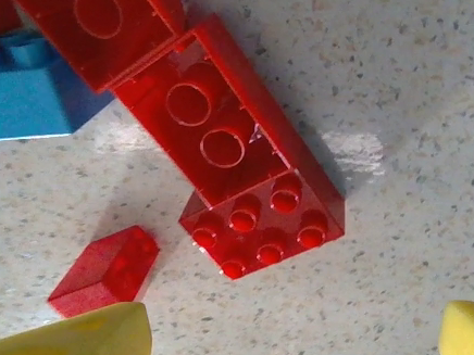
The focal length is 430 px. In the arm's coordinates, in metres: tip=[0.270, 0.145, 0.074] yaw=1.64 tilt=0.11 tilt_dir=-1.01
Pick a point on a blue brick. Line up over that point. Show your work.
Blue brick: pixel (3, 100)
Spot straight below the gripper: (307, 202)
Error right in the picture ≈ -0.081 m
Error up in the picture ≈ 0.037 m
Picture right, in the arm's axes = (cos(yaw), sin(yaw)) = (cos(1.64), sin(1.64)) = (-0.069, 0.998)
Picture up, in the arm's axes = (-sin(yaw), cos(yaw)) = (-0.998, -0.069)
Move = error right · picture right + error up · picture up = -0.081 · (-0.069, 0.998) + 0.037 · (-0.998, -0.069) = (-0.031, -0.083) m
Target = tip + move = (0.270, 0.145) + (-0.031, -0.083) = (0.239, 0.062) m
Distance to move = √((-0.031)² + (-0.083)²) = 0.089 m
Lined up before moving (within 0.02 m)? 0.089 ≥ 0.02, so no
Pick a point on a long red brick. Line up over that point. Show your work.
Long red brick: pixel (211, 123)
Spot straight below the gripper: (307, 202)
Error right in the picture ≈ -0.028 m
Error up in the picture ≈ 0.025 m
Picture right, in the arm's axes = (cos(yaw), sin(yaw)) = (cos(1.64), sin(1.64)) = (-0.069, 0.998)
Picture up, in the arm's axes = (-sin(yaw), cos(yaw)) = (-0.998, -0.069)
Move = error right · picture right + error up · picture up = -0.028 · (-0.069, 0.998) + 0.025 · (-0.998, -0.069) = (-0.023, -0.030) m
Target = tip + move = (0.270, 0.145) + (-0.023, -0.030) = (0.247, 0.115) m
Distance to move = √((-0.023)² + (-0.030)²) = 0.038 m
Lined up before moving (within 0.02 m)? 0.038 ≥ 0.02, so no
